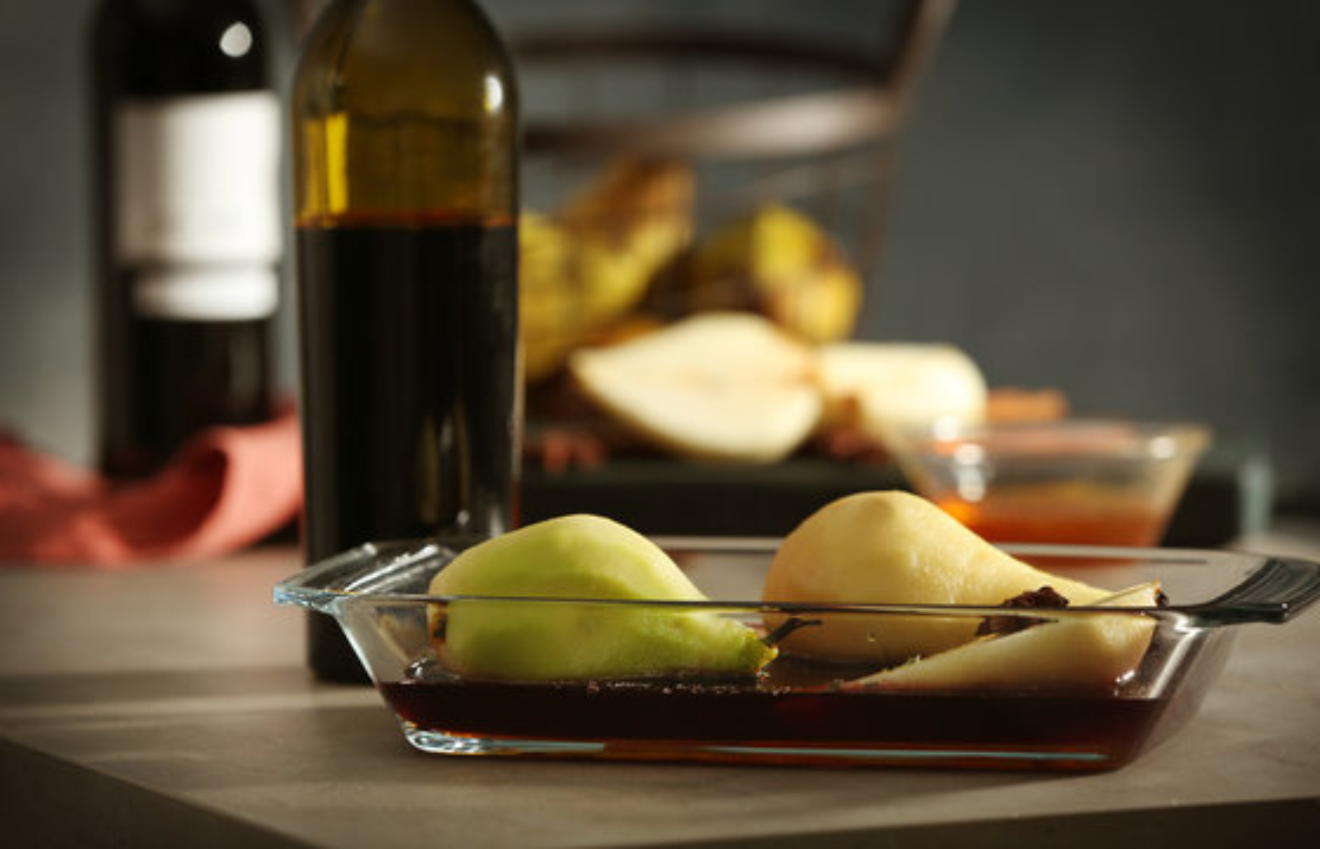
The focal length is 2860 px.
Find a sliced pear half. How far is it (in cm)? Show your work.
Location: (1040, 652)
Endpoints: (849, 685), (1153, 628)
Apparent size = sqrt((1153 - 849)^2 + (685 - 628)^2) = 309 px
Real size: about 7.9 cm
Depth = focal length * real size / apparent size = 2860 * 7.9 / 309 = 73.1 cm
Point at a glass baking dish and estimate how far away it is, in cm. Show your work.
Location: (807, 680)
Endpoints: (284, 602), (1316, 595)
Apparent size = sqrt((1316 - 284)^2 + (602 - 595)^2) = 1032 px
Real size: about 27.1 cm
Depth = focal length * real size / apparent size = 2860 * 27.1 / 1032 = 75.1 cm
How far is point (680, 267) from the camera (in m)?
1.451
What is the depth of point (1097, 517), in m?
1.135
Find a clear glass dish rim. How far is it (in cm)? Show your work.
Location: (1125, 449)
Endpoints: (901, 439), (1212, 437)
Apparent size = sqrt((1212 - 901)^2 + (439 - 437)^2) = 311 px
Real size: about 12.6 cm
Depth = focal length * real size / apparent size = 2860 * 12.6 / 311 = 115.9 cm
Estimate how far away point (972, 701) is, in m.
0.733
